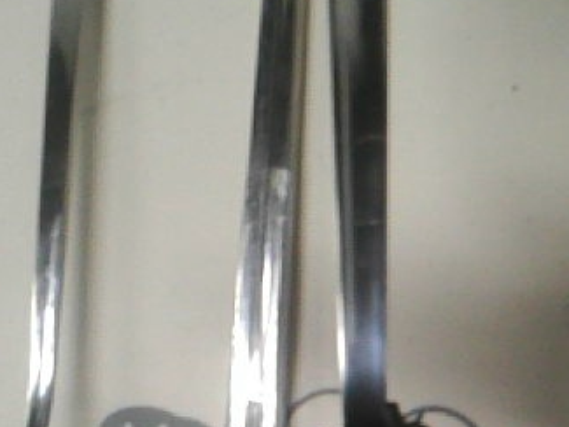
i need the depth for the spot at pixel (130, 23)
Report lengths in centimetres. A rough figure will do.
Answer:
About 20cm
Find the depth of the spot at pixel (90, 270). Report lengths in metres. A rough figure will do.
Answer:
About 0.20m
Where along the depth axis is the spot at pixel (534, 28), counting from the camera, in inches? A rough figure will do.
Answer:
About 7in
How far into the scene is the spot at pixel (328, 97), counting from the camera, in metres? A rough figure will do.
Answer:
About 0.18m
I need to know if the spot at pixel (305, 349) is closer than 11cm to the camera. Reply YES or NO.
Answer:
NO
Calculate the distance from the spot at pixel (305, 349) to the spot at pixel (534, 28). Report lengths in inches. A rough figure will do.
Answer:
About 3in
